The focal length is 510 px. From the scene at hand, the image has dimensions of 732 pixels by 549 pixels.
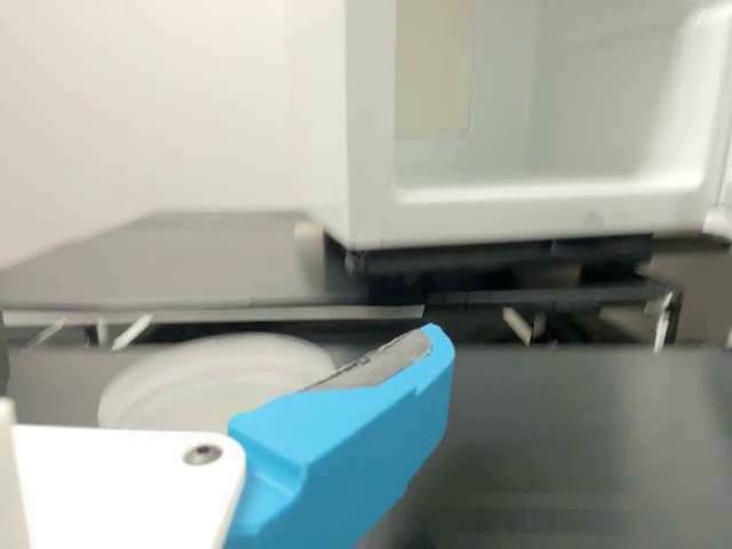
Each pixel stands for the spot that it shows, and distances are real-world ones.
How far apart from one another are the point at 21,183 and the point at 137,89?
23.8 cm

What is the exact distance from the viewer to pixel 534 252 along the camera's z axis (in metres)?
0.397

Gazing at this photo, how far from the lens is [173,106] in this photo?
0.785m

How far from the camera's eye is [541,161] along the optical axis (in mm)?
651

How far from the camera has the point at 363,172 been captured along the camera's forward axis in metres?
0.355

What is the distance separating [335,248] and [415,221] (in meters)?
0.184

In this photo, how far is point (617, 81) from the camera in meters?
0.517

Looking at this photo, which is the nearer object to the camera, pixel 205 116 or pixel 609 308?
pixel 609 308

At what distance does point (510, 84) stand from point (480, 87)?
0.130 ft

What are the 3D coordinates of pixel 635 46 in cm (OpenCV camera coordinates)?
(25.4, -21.4, 48.8)

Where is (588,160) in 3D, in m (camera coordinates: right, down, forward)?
(0.243, -0.123, 0.565)

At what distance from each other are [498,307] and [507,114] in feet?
1.194

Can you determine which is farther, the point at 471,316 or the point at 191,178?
the point at 191,178

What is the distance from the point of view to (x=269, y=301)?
38.9cm

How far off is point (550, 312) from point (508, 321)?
3.2 cm

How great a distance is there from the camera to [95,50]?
2.487 ft

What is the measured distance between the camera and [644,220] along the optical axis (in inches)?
16.28

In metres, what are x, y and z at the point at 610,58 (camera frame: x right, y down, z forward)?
(0.247, -0.217, 0.523)

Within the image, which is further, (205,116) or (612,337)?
(205,116)

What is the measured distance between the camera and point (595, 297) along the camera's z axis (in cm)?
38.4

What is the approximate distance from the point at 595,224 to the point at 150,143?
0.664 metres
